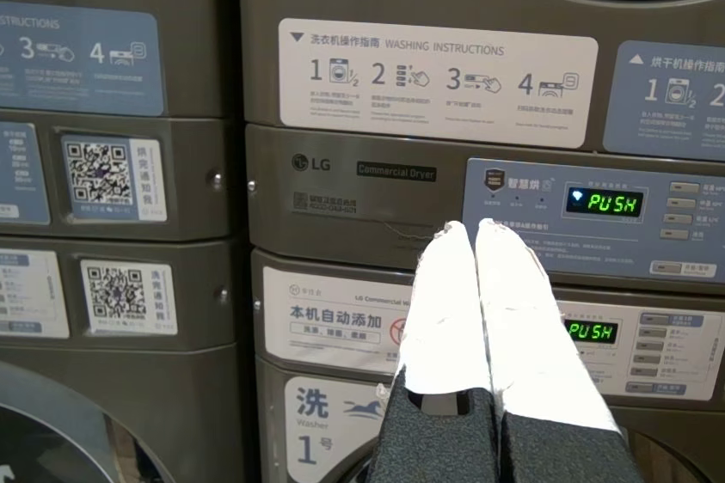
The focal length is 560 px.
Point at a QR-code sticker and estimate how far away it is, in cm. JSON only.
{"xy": [128, 288], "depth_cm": 62.0}
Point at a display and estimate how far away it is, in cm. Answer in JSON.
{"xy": [586, 199], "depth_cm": 52.8}
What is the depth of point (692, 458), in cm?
63.7
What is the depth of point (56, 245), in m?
0.598
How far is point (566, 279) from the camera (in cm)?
55.5
